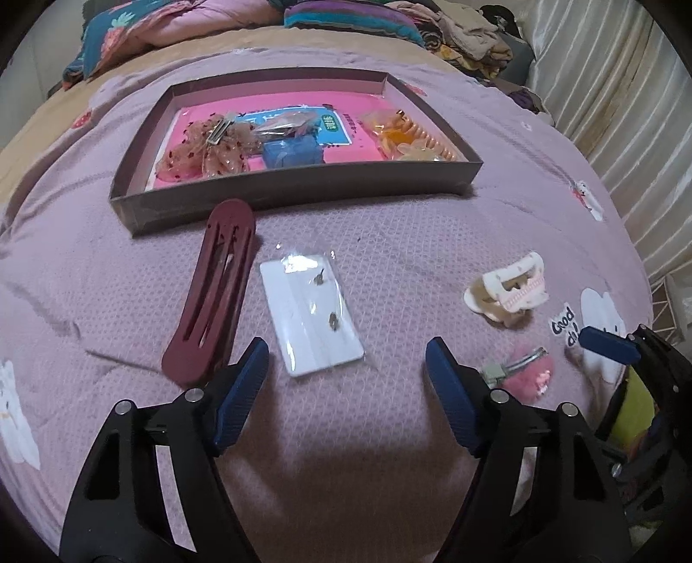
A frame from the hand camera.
depth to the spot at (466, 334): 15.3 centimeters
the earring card @ (310, 312) z-depth: 13.4 centimeters
the bed @ (411, 224) depth estimate: 19.0 centimeters
depth of the spot at (503, 78): 117.2 centimeters
deeper object, the spot at (477, 158) vs the spot at (536, 152): the spot at (536, 152)
nearer the camera, the spot at (554, 145) or the spot at (320, 453): the spot at (320, 453)
